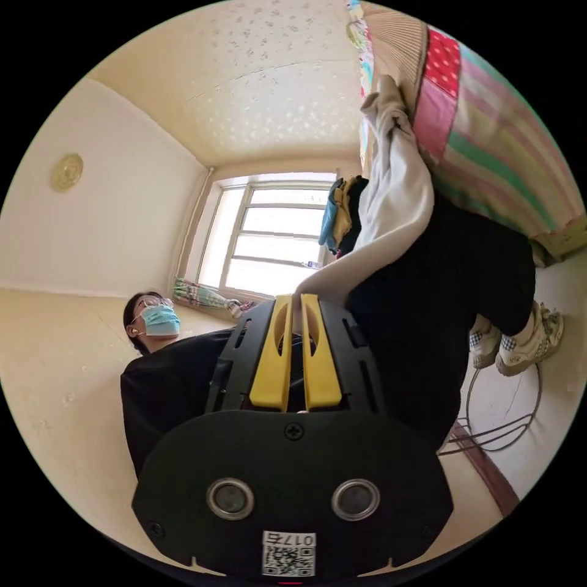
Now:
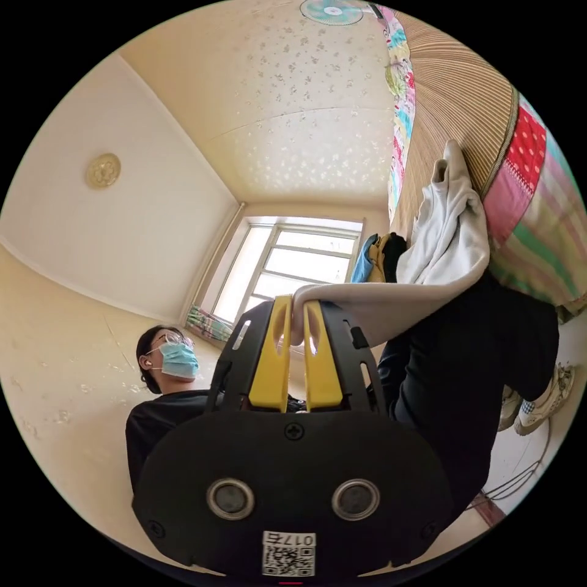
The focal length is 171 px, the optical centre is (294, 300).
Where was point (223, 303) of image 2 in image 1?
[206, 270]
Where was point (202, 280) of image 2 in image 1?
[182, 252]
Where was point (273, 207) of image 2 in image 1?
[242, 167]
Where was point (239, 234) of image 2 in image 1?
[212, 200]
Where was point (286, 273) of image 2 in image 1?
[264, 230]
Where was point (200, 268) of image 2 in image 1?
[177, 240]
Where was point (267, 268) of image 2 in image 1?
[244, 228]
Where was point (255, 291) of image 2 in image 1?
[235, 253]
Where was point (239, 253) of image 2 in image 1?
[215, 218]
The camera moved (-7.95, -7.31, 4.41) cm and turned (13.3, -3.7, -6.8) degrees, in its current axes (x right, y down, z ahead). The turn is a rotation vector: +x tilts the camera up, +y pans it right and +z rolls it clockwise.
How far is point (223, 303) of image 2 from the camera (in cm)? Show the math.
Same point in image 1: (206, 270)
Lens distortion: too large to triangulate
Depth ≈ 273.8 cm
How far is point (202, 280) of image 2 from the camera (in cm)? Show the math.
Same point in image 1: (182, 252)
Lens distortion: too large to triangulate
Depth ≈ 268.1 cm
